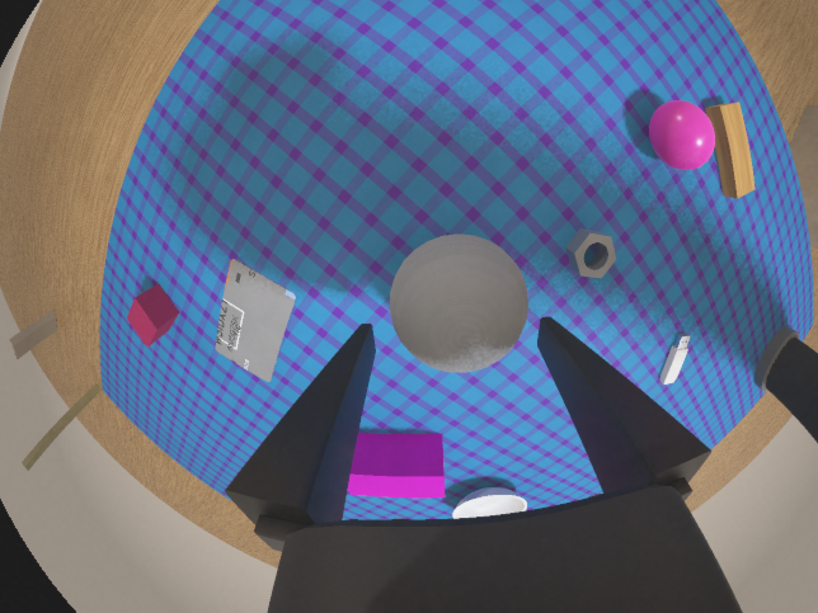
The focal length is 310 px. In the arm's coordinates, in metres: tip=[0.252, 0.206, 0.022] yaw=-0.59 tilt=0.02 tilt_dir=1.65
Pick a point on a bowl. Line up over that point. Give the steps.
Bowl: pixel (489, 504)
Spot straight below the gripper: (452, 298)
Offset right in the image ≈ 0.038 m
Offset up in the image ≈ -0.242 m
Image right, in the arm's axes = (cos(yaw), sin(yaw)) = (cos(-0.59), sin(-0.59)) = (0.831, -0.556)
Image up, in the arm's axes = (-sin(yaw), cos(yaw)) = (0.556, 0.831)
Move = offset right · image right + offset up · image up = 0.038 · (0.831, -0.556) + (-0.242) · (0.556, 0.831) = (-0.103, -0.222) m
Goal = tip + move = (0.252, 0.206) + (-0.103, -0.222) = (0.149, -0.016) m
Length of the move = √((-0.103)² + (-0.222)²) = 0.245 m
Lined up already (within 0.02 m)? 0.245 ≥ 0.02, so no
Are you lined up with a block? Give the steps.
Block: pixel (398, 466)
Spot straight below the gripper: (452, 298)
Offset right in the image ≈ -0.041 m
Offset up in the image ≈ -0.120 m
Image right, in the arm's axes = (cos(yaw), sin(yaw)) = (cos(-0.59), sin(-0.59)) = (0.831, -0.556)
Image up, in the arm's axes = (-sin(yaw), cos(yaw)) = (0.556, 0.831)
Move = offset right · image right + offset up · image up = -0.041 · (0.831, -0.556) + (-0.120) · (0.556, 0.831) = (-0.101, -0.077) m
Goal = tip + move = (0.252, 0.206) + (-0.101, -0.077) = (0.151, 0.129) m
Length of the move = √((-0.101)² + (-0.077)²) = 0.127 m
Lined up (within 0.02 m)? 0.127 ≥ 0.02, so no
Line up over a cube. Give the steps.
Cube: pixel (153, 315)
Spot straight below the gripper: (452, 298)
Offset right in the image ≈ -0.224 m
Offset up in the image ≈ -0.002 m
Image right, in the arm's axes = (cos(yaw), sin(yaw)) = (cos(-0.59), sin(-0.59)) = (0.831, -0.556)
Image up, in the arm's axes = (-sin(yaw), cos(yaw)) = (0.556, 0.831)
Move = offset right · image right + offset up · image up = -0.224 · (0.831, -0.556) + (-0.002) · (0.556, 0.831) = (-0.187, 0.123) m
Goal = tip + move = (0.252, 0.206) + (-0.187, 0.123) = (0.065, 0.329) m
Length of the move = √((-0.187)² + 0.123²) = 0.224 m
Lined up already (within 0.02 m)? 0.224 ≥ 0.02, so no
